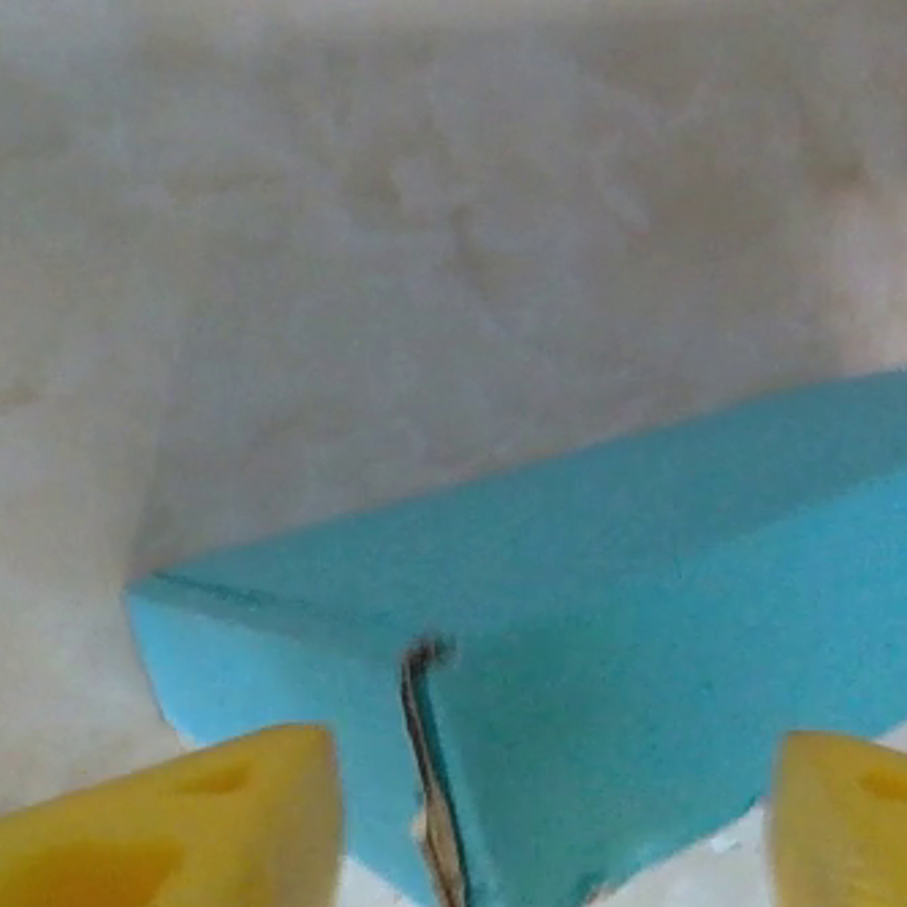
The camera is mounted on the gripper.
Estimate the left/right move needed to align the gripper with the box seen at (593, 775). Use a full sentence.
Lining my fingers up with the box seen at (593, 775) takes a sideways move of 0.4 cm right.

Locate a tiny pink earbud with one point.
I can't see the tiny pink earbud here.

